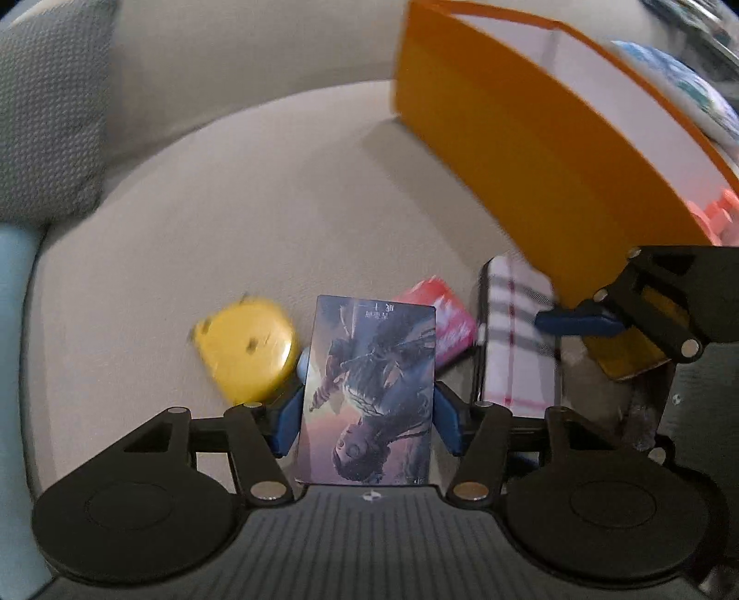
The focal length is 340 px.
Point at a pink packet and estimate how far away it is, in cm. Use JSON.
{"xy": [445, 318], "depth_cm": 18.1}
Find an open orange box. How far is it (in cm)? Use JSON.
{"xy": [530, 143], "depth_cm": 16.7}
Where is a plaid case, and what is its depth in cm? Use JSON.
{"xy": [519, 341], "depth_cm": 16.4}
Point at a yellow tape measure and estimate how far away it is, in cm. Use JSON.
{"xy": [246, 348], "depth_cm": 16.7}
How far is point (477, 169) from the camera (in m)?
0.221
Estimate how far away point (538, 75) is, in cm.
13.6
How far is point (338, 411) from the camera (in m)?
0.125
